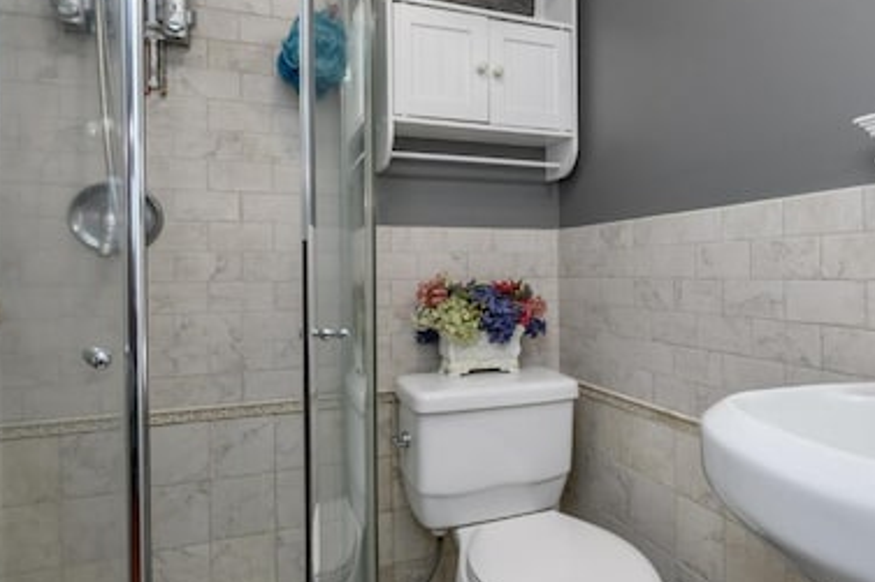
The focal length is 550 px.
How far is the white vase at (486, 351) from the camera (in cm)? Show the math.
Edge pixels: (439, 355), (521, 349)
Real size: about 23.4 cm
Apparent size = sqrt((521 - 439)^2 + (355 - 349)^2) = 82 px
Depth = focal length * real size / apparent size = 550 * 23.4 / 82 = 157.0 cm
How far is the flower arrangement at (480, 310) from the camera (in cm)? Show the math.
Edge pixels: (414, 309), (546, 309)
Real size: about 37.2 cm
Apparent size = 546 - 414 = 132 px
Depth = focal length * real size / apparent size = 550 * 37.2 / 132 = 155.0 cm
